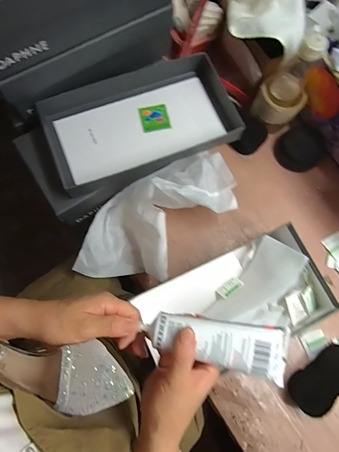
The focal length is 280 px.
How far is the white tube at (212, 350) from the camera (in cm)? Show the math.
Opposite edges: (144, 326), (288, 346)
True span ≈ 15.8 cm
Span in the image = √((288 - 144)² + (346 - 326)²) = 145 px
Depth = focal length × true span / span in the image = 280 × 15.8 / 145 = 30.5 cm
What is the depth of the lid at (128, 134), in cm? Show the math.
Opposite edges: (52, 156), (228, 95)
True span ≈ 32.7 cm
Span in the image = √((228 - 52)² + (156 - 95)²) = 186 px
Depth = focal length × true span / span in the image = 280 × 32.7 / 186 = 49.2 cm
